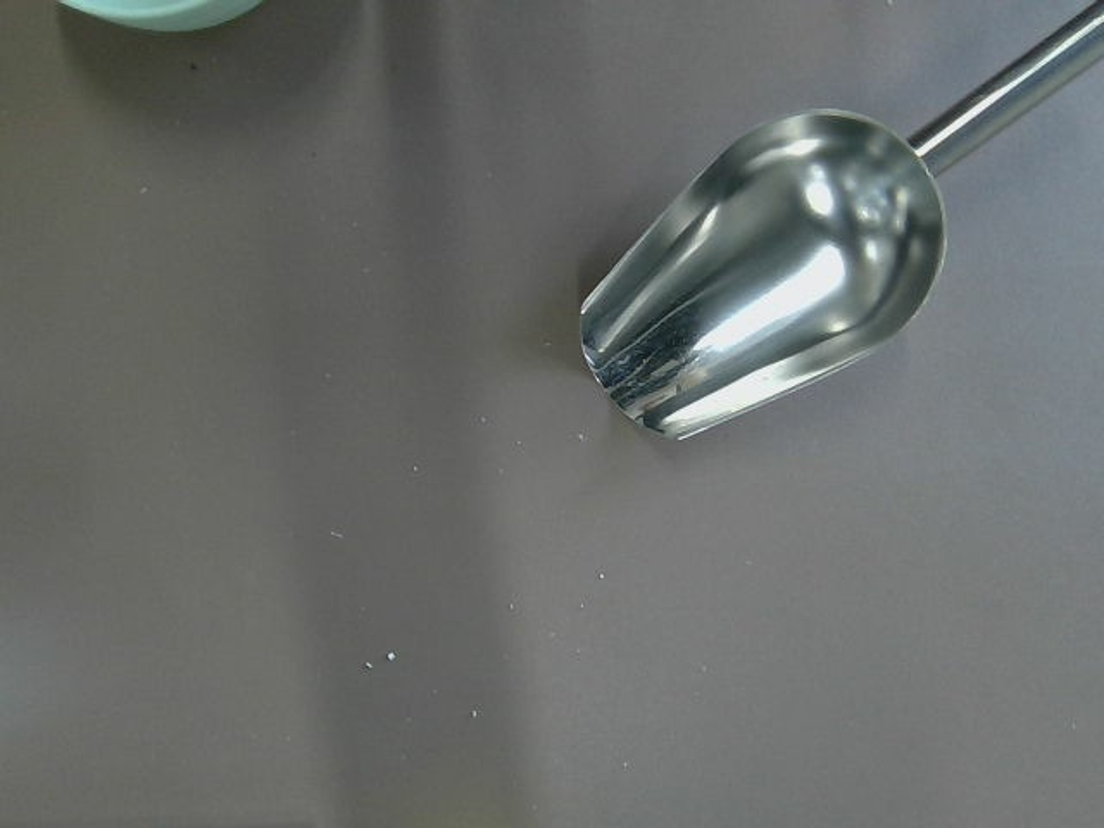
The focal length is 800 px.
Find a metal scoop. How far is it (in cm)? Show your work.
Location: (768, 268)
Edge pixels: (809, 112), (911, 315)
Span in pixels = sqrt((911 - 809)^2 + (315 - 112)^2) = 227 px
True span: about 8.7 cm
Distance = focal length * true span / span in pixels = 800 * 8.7 / 227 = 30.7 cm
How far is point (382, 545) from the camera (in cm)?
35.8
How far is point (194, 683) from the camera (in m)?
0.365
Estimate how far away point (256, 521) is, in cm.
35.9
